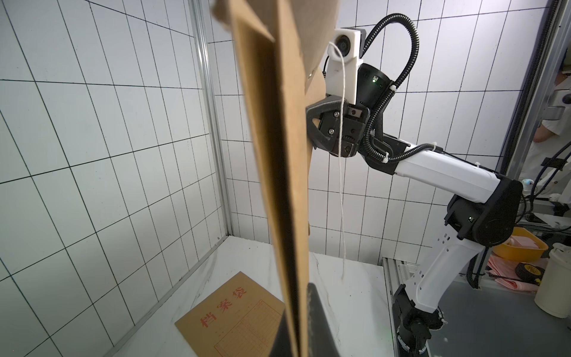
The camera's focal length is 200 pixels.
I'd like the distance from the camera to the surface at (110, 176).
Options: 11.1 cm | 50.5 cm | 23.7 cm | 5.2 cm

50.5 cm

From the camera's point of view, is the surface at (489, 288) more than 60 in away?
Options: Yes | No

No

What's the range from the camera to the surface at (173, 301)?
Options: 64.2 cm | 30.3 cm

64.2 cm

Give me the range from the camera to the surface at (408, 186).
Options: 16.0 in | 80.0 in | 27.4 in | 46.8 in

27.4 in

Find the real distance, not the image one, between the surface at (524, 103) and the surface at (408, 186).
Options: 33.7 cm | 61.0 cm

33.7 cm

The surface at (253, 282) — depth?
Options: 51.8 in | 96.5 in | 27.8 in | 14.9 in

27.8 in

